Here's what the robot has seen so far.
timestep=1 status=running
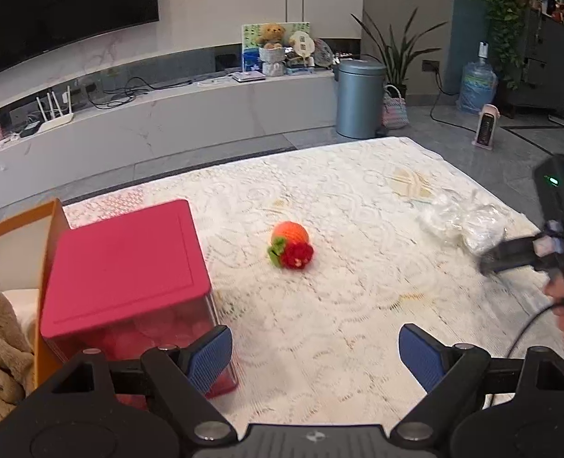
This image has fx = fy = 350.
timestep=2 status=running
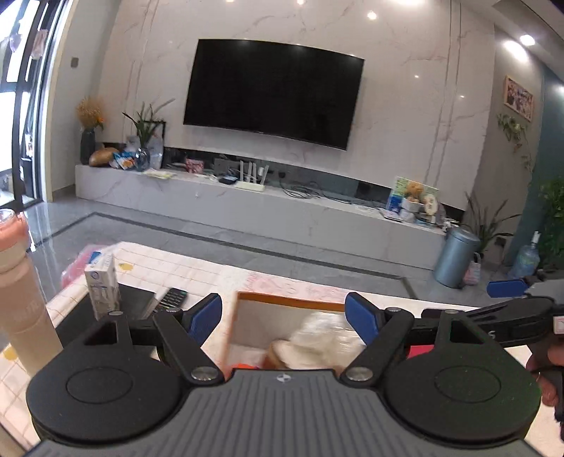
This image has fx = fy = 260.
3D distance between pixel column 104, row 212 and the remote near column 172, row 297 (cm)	168.9
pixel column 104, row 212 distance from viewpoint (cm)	168.0
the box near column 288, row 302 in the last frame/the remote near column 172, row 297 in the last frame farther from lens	remote
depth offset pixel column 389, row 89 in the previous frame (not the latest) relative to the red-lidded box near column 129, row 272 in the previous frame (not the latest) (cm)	160.2
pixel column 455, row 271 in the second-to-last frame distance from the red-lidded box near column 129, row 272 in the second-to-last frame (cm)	32.7
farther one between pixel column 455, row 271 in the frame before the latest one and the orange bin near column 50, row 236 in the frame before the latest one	pixel column 455, row 271 in the frame before the latest one
